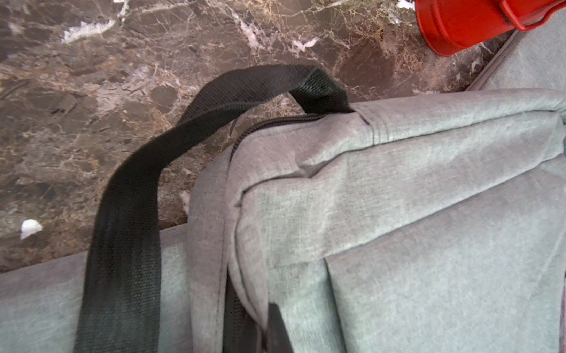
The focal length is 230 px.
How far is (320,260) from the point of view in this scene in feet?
0.319

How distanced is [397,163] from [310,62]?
0.394 ft

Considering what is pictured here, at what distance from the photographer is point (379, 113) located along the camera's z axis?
0.370 ft

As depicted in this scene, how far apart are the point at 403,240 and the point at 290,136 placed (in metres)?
0.067

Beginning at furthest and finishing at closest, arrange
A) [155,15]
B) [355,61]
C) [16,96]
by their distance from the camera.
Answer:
[355,61] → [155,15] → [16,96]

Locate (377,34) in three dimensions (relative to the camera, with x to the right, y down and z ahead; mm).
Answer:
(87, -123, 228)

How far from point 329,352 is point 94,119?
166 millimetres

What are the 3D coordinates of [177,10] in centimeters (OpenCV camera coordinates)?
(-6.9, -10.1, 14.9)

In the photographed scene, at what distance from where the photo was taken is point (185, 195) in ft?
0.497

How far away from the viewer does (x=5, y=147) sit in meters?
0.111

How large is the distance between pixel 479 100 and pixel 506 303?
0.104 metres

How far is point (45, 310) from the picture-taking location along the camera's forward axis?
91 millimetres

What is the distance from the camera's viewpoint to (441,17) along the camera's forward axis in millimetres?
252

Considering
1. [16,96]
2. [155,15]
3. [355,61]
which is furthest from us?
[355,61]

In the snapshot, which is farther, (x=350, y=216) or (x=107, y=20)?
(x=107, y=20)

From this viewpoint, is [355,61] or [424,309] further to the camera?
[355,61]

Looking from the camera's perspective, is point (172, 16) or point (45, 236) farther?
point (172, 16)

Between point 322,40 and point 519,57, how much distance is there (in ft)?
0.862

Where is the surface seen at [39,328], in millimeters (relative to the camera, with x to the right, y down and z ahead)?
(-102, 60, 89)

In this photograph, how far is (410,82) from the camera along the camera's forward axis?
250mm

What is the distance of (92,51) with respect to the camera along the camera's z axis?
12.8cm

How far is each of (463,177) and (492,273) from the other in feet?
0.162

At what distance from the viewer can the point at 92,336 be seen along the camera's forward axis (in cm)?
8.8
